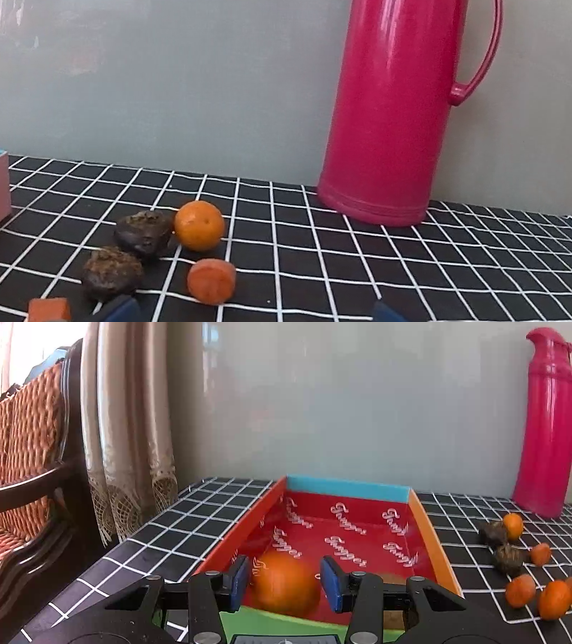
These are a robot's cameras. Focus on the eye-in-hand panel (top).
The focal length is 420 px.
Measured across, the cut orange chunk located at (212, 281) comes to 32 mm.
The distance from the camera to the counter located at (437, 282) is 329 mm.
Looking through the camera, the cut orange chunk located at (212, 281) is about 257 mm away.
